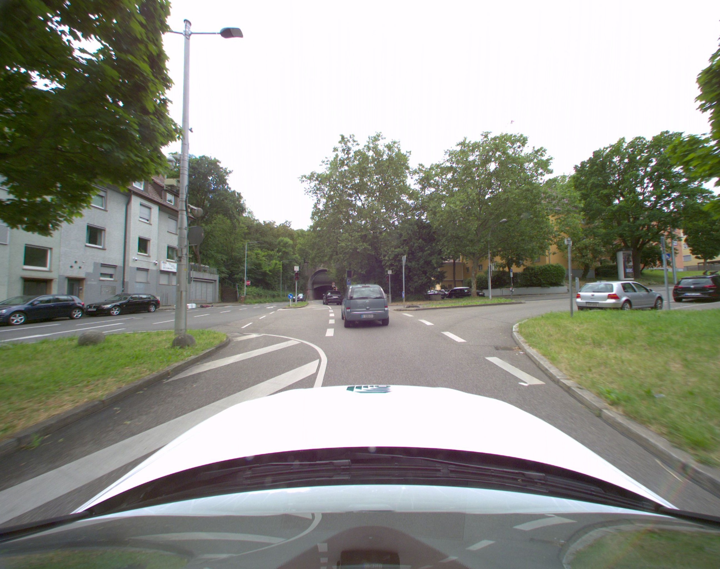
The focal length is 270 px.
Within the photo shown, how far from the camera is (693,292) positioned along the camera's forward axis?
570 inches

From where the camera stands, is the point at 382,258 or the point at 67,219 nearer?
the point at 67,219

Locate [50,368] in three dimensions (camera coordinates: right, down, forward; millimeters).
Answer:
(-5521, 1485, 4730)

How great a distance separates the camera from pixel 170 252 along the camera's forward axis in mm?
28527

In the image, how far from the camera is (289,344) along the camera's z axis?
728 cm

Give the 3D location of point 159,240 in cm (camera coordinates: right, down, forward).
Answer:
(-2018, -411, 2645)

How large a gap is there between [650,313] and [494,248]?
695 inches

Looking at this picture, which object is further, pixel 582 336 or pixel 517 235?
pixel 517 235

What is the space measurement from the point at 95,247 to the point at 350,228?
853 inches

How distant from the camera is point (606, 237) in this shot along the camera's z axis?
110 ft

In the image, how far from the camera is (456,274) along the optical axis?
59.0m

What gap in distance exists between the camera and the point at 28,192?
16.0 ft

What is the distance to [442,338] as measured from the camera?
7.52 meters

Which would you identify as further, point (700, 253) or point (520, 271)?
point (700, 253)

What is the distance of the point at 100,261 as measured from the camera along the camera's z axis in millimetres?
20676

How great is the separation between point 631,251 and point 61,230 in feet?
160

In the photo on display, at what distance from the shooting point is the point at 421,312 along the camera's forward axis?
14.7 metres

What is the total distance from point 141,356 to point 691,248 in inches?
3143

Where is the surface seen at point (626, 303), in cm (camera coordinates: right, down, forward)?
(1086, 86, 1118)

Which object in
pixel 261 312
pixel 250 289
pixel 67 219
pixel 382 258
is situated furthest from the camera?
pixel 250 289

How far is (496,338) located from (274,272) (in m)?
47.7

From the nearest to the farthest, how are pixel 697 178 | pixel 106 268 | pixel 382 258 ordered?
1. pixel 697 178
2. pixel 106 268
3. pixel 382 258

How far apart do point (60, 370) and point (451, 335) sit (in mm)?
8316
